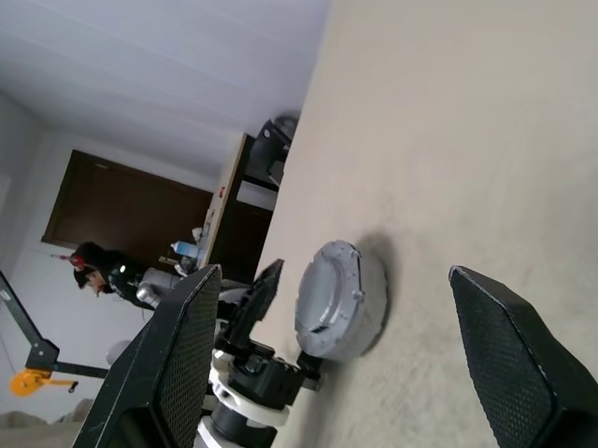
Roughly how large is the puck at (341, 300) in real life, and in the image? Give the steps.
Real size ≈ 7.8 cm
Opposite edges: (330, 359), (353, 245)
Size in pixels = sqrt((353 - 330)^2 + (359 - 245)^2) = 116 px
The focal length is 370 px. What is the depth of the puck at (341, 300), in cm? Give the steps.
Depth = focal length * real size / size in pixels = 370 * 7.8 / 116 = 24.9 cm
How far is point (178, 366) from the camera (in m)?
0.069
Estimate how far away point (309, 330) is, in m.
0.257
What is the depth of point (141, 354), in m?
0.066
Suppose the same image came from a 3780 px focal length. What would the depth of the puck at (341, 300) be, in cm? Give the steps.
Depth = focal length * real size / size in pixels = 3780 * 7.8 / 116 = 254.2 cm
